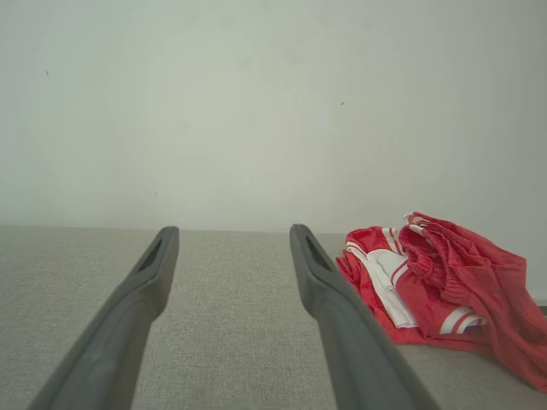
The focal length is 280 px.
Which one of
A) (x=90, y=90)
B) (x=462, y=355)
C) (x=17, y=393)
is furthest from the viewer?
(x=90, y=90)

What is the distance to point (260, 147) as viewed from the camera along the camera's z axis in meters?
0.590

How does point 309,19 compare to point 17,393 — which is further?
point 309,19

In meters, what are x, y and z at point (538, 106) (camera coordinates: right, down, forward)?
(0.534, -0.198, 0.609)

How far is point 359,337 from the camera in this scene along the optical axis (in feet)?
0.218

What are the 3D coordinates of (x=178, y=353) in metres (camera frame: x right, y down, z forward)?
(-0.083, 0.130, 0.226)

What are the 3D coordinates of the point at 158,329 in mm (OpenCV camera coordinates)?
(-109, 118, 246)

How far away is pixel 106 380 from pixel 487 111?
0.759 meters

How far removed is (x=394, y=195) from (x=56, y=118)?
73.3 centimetres

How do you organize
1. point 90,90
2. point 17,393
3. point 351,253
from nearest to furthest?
point 17,393, point 351,253, point 90,90

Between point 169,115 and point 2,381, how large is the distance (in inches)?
19.24

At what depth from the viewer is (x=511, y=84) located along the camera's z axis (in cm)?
59.2

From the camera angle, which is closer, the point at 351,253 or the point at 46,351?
the point at 46,351

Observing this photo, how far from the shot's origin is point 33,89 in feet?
1.661

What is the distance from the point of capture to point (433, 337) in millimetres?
272

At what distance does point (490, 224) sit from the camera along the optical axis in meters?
0.696

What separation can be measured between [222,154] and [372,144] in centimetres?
31.3

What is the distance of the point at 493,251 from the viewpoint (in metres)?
0.256

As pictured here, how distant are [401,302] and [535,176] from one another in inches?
23.21

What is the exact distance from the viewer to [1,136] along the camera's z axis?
0.525m

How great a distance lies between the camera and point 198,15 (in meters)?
0.503

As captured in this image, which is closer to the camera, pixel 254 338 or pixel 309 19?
pixel 254 338

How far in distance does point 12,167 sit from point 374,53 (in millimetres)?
779
